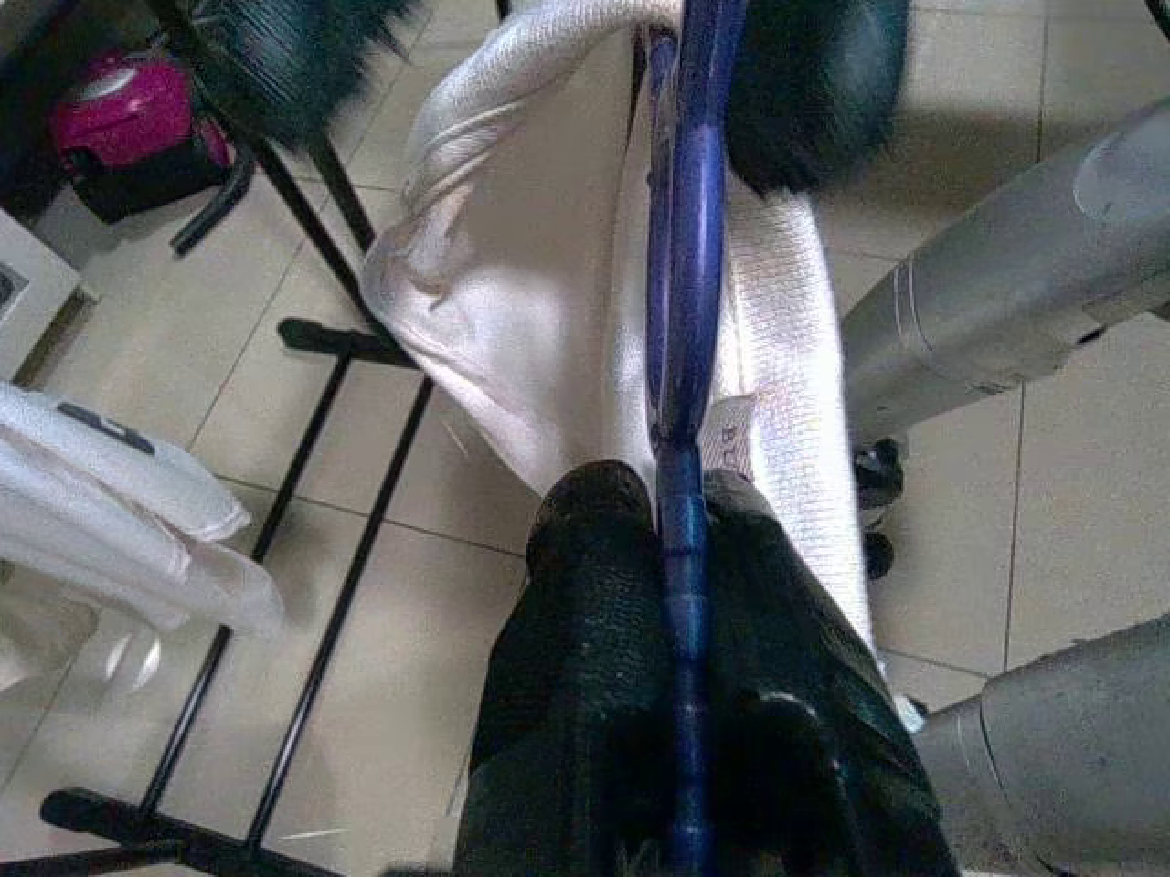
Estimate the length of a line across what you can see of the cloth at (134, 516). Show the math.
Actual size ≈ 11.8 cm
Edges: (97, 598), (168, 444)
Size in the image = √((168 − 97)² + (598 − 444)²) = 170 px
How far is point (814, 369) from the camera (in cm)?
12.4
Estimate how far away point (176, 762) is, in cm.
89.4
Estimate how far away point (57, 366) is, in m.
1.141
